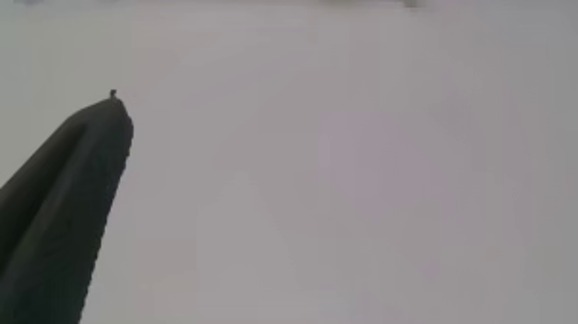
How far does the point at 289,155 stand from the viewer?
0.35 meters

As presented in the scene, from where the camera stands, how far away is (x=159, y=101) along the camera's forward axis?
38.7cm

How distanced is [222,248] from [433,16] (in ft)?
0.86

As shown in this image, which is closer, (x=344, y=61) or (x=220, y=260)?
(x=220, y=260)

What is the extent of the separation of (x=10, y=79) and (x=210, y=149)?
0.15 meters

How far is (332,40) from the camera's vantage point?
0.44 m

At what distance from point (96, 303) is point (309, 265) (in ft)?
0.32

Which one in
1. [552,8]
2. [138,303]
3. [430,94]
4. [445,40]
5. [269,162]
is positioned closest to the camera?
[138,303]

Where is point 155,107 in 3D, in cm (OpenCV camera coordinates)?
(-8.1, -3.3, 38.3)

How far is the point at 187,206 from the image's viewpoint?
1.062 ft

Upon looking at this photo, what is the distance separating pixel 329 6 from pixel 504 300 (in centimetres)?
27.2

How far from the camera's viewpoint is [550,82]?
0.40 metres

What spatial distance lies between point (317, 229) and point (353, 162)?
0.05 meters

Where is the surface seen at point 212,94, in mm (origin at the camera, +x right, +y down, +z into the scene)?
(-48, -43, 393)

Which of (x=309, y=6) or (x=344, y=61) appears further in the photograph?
(x=309, y=6)

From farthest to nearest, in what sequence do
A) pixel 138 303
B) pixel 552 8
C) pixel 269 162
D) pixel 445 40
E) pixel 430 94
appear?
pixel 552 8 → pixel 445 40 → pixel 430 94 → pixel 269 162 → pixel 138 303

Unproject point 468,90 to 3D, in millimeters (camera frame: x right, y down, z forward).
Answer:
(116, -46, 395)

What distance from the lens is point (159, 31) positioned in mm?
446

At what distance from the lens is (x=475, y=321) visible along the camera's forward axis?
27.3cm

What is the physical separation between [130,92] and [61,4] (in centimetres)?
13.3

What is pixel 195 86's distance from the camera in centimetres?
39.8

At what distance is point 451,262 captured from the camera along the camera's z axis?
0.30 metres

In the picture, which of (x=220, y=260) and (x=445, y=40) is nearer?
(x=220, y=260)
